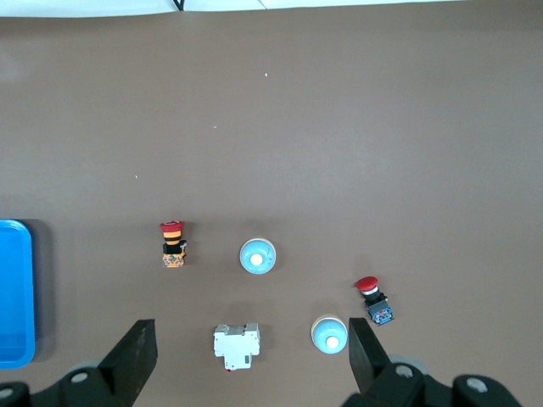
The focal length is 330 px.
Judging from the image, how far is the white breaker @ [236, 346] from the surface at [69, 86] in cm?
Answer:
54.7 cm
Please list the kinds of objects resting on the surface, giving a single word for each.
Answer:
Figurines, bells, breaker, tray
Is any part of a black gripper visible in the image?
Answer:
Yes, it is visible.
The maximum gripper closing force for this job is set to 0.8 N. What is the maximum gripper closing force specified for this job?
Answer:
0.8 N
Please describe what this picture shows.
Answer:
Two small figurines with red tops, two round blue objects with white centres, a small white block-like device and part of a blue tray lie on a plain grey-brown surface, with black gripper fingers at the lower edge.
